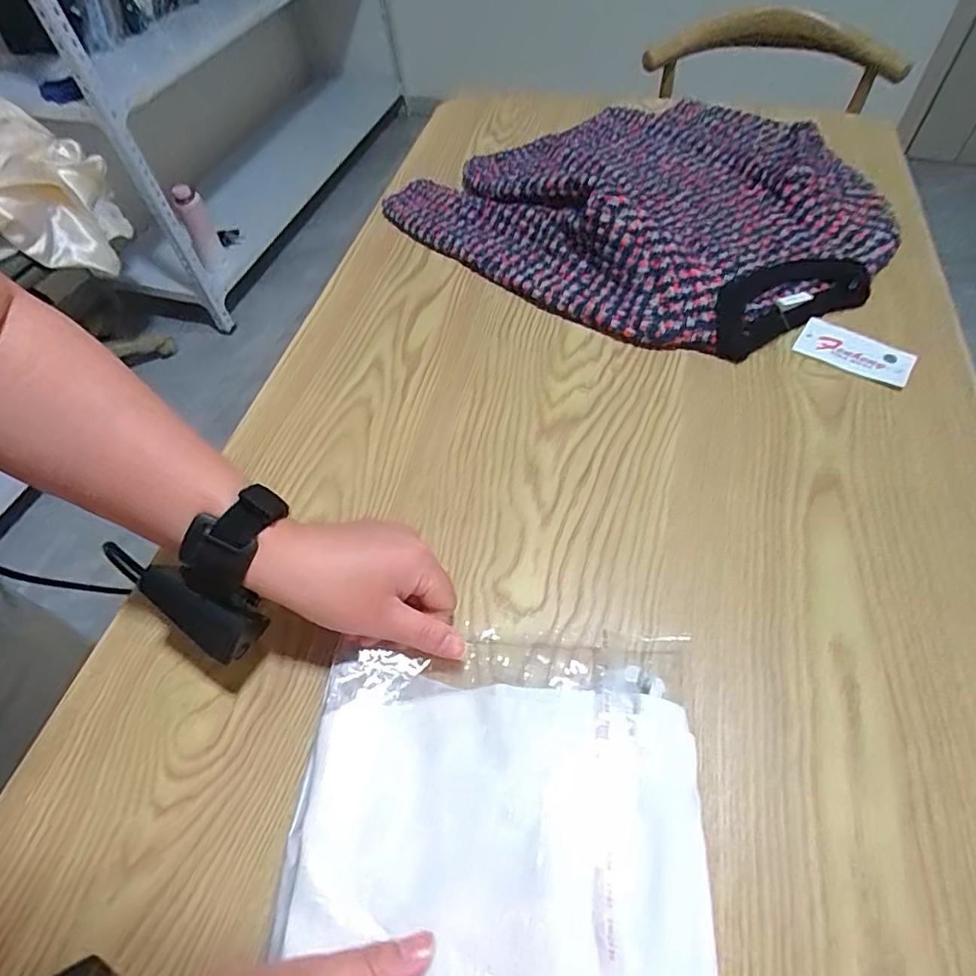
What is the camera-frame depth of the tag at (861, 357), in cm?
49.0
